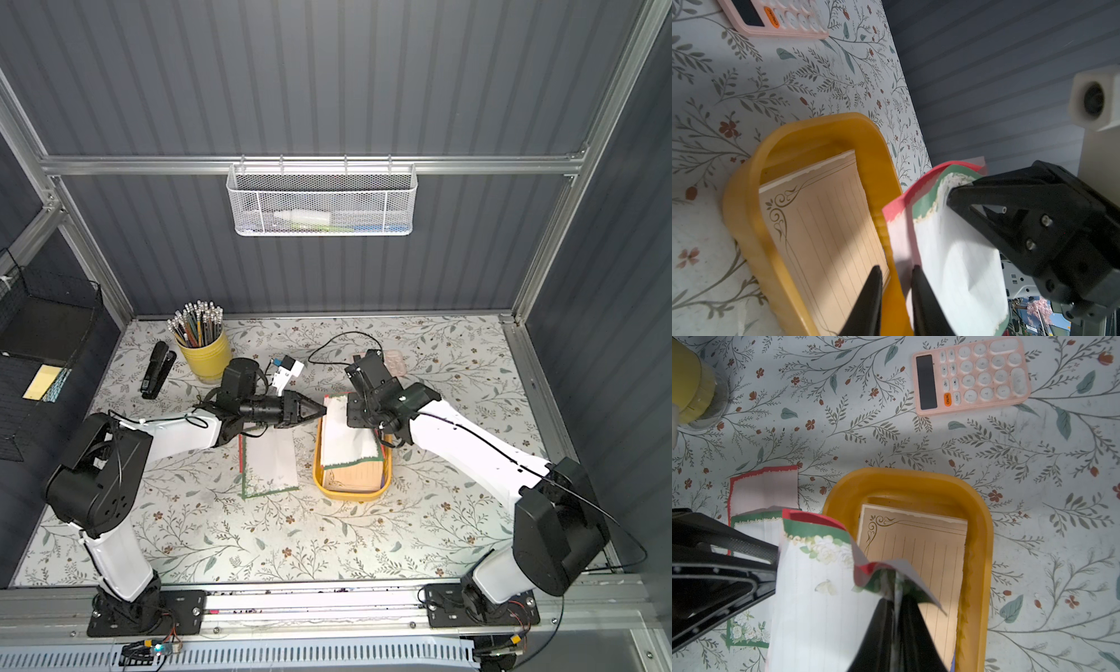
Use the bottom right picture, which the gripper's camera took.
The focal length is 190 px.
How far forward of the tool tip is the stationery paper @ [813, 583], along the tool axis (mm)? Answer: 17 mm
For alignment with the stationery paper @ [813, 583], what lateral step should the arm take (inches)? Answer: 2.1 in to the left
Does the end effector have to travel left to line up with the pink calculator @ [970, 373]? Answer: no
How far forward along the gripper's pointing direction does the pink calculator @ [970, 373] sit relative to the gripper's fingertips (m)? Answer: 0.225 m
